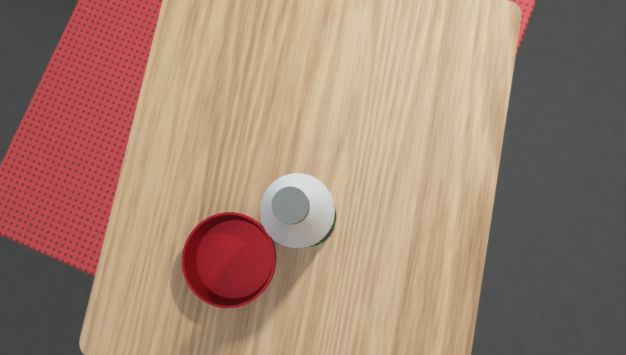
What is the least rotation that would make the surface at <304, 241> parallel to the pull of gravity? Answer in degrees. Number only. 29
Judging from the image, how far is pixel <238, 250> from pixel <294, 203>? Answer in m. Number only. 0.209
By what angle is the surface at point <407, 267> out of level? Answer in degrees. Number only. 0
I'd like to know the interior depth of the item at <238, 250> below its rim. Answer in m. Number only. 0.030
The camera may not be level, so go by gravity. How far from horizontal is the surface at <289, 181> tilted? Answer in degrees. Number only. 61
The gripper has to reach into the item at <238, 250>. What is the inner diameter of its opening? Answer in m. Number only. 0.100
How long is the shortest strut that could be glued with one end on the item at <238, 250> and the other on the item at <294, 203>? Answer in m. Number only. 0.011
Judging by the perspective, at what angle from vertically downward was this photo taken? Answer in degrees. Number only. 9
